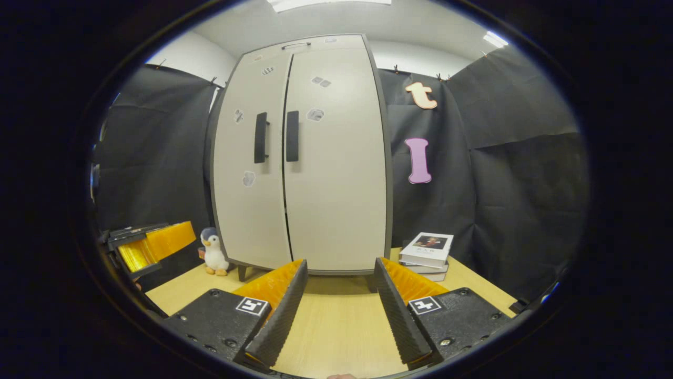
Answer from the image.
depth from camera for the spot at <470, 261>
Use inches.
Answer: About 33 inches from the camera.
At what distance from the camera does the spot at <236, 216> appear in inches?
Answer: Roughly 17 inches.
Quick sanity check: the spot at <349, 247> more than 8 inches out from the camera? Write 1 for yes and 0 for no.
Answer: 1
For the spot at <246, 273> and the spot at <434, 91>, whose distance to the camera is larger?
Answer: The spot at <434, 91>, it's more distant.
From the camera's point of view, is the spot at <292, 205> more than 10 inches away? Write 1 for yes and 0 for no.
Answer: 1
